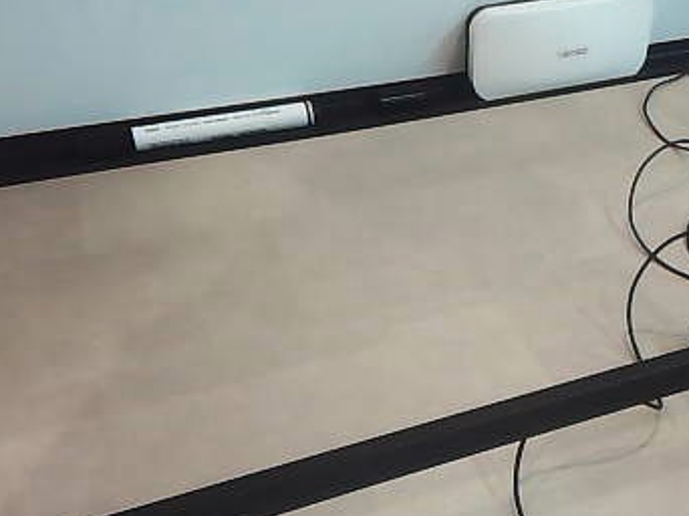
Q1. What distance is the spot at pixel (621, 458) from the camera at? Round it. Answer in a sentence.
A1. The spot at pixel (621, 458) appears at a camera distance of 120 cm.

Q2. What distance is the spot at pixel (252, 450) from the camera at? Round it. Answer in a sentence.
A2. The spot at pixel (252, 450) appears at a camera distance of 127 cm.

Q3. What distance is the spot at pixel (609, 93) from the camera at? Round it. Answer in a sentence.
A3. The spot at pixel (609, 93) appears at a camera distance of 202 cm.

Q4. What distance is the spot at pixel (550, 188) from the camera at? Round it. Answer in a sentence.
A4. The spot at pixel (550, 188) appears at a camera distance of 173 cm.

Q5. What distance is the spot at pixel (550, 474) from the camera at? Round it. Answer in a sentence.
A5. The spot at pixel (550, 474) appears at a camera distance of 119 cm.

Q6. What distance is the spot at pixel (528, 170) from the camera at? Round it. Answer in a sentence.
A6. The spot at pixel (528, 170) appears at a camera distance of 178 cm.

